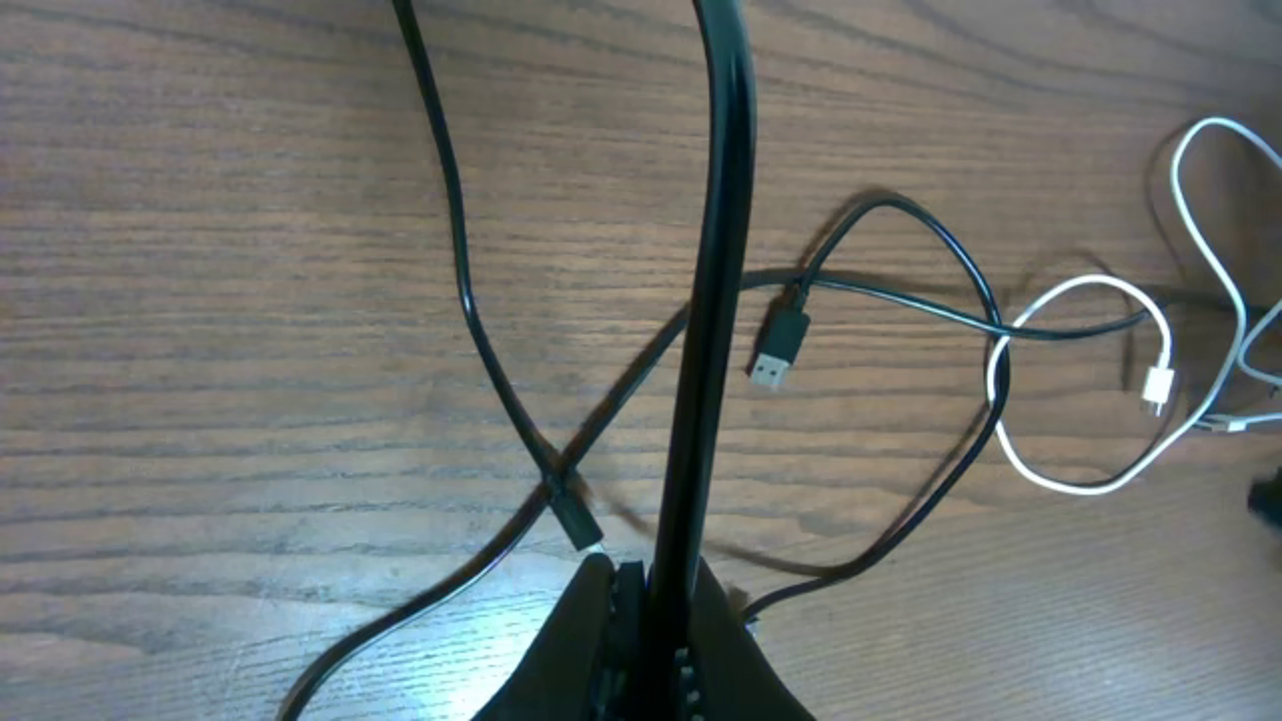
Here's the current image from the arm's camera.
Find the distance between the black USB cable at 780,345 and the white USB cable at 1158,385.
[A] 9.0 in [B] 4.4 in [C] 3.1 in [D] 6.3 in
[A]

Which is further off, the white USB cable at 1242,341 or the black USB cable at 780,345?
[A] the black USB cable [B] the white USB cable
[B]

